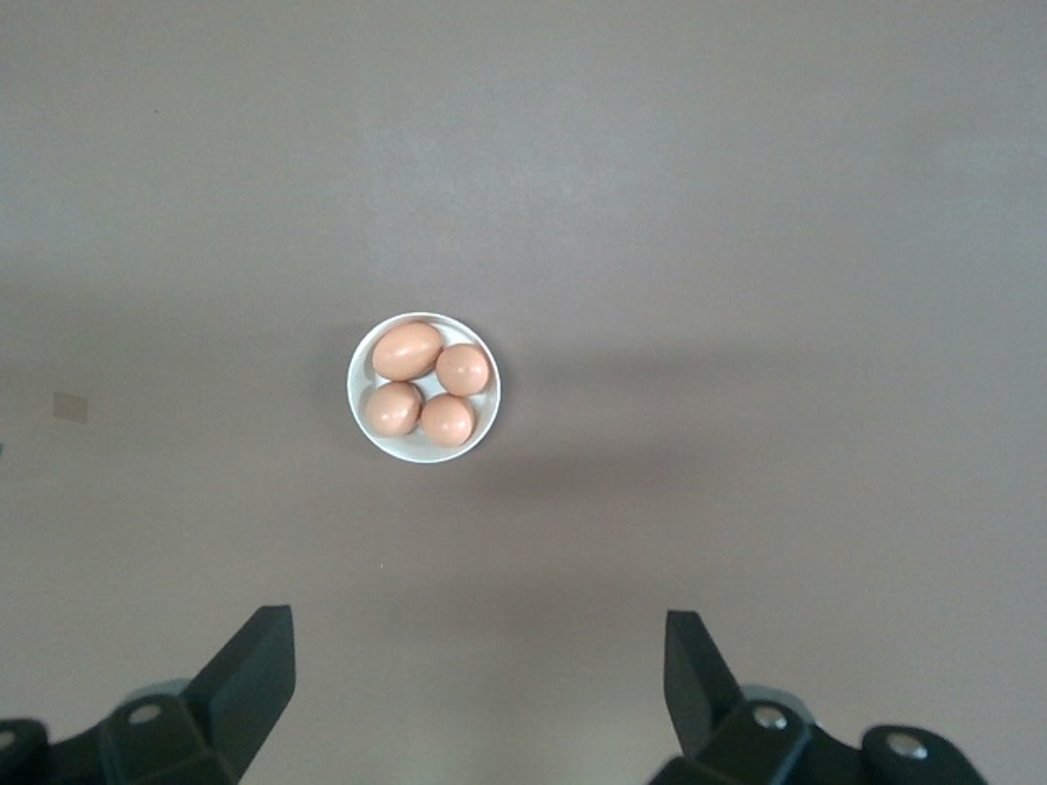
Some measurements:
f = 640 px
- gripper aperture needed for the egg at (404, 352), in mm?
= 44
